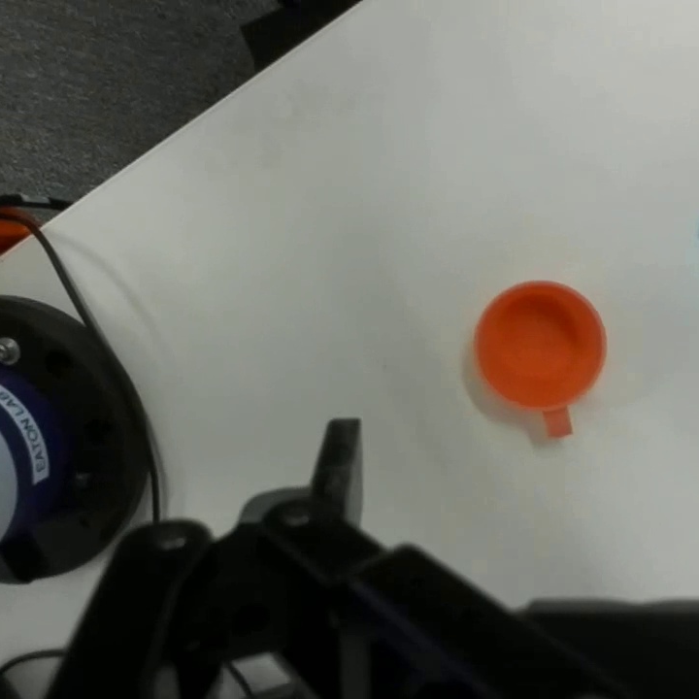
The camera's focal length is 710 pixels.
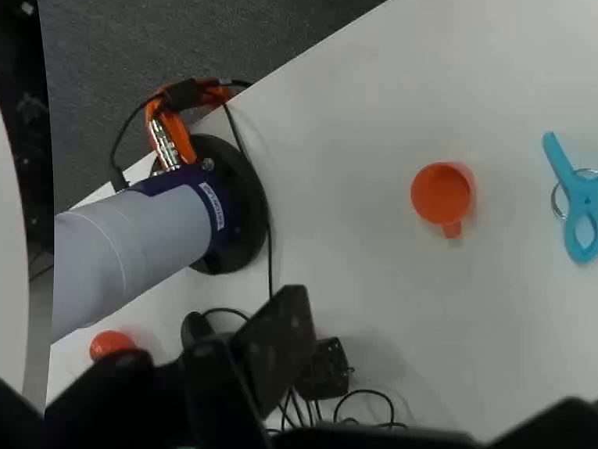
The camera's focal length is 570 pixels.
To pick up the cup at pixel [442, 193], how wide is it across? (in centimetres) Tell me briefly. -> Around 5.8 centimeters, I'd say.
